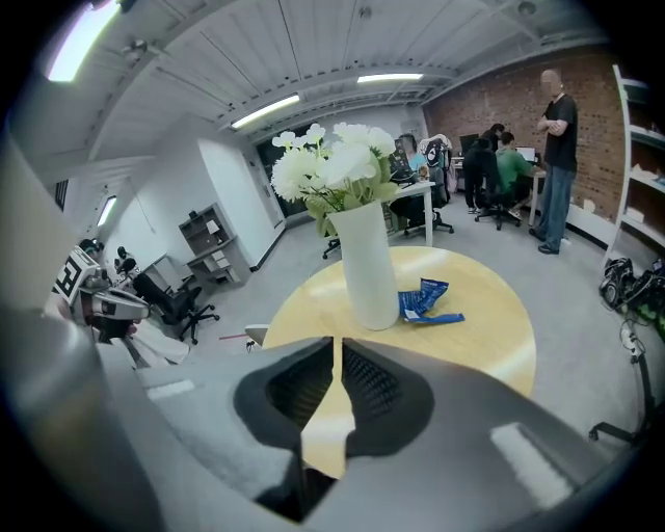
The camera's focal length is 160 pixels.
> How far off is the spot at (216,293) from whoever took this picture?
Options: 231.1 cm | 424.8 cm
231.1 cm
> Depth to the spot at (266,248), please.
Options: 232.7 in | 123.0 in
123.0 in
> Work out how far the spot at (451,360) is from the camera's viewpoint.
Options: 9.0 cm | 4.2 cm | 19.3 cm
19.3 cm
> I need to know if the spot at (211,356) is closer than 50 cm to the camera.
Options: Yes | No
No
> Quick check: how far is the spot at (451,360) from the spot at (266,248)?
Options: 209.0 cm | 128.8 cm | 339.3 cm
339.3 cm
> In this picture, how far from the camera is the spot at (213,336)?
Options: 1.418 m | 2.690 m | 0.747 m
1.418 m
